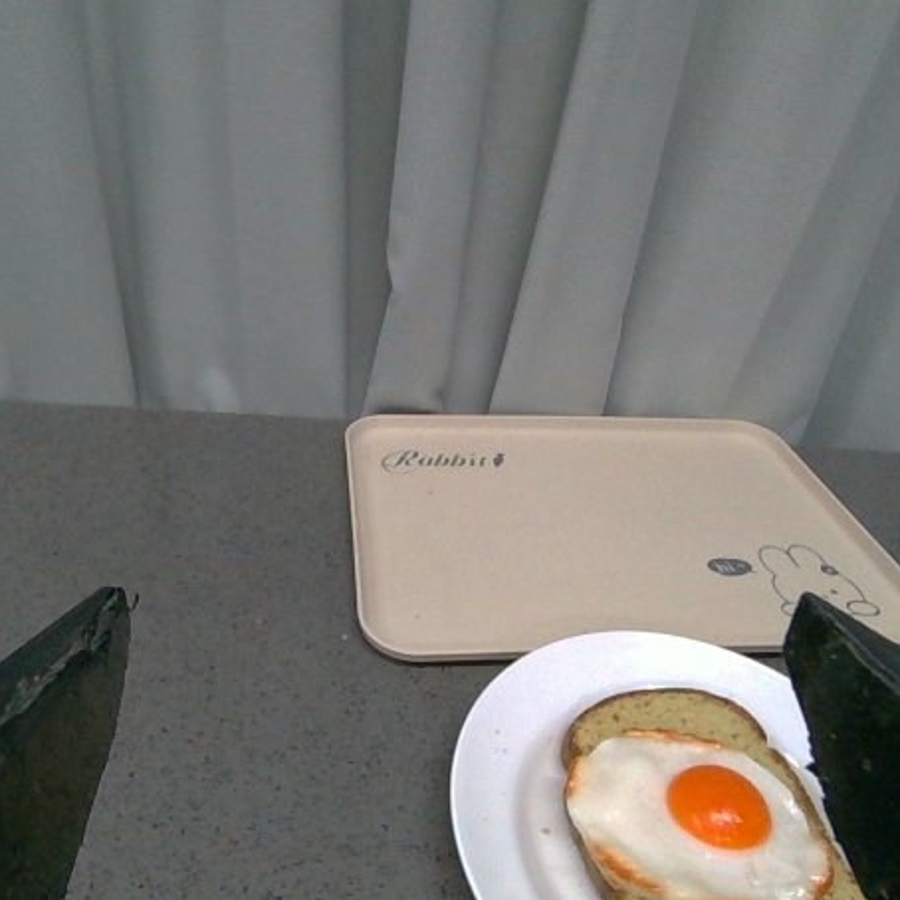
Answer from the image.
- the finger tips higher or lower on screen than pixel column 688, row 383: Lower
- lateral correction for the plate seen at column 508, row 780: Right
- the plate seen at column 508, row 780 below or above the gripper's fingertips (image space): Below
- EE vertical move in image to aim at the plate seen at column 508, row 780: Down
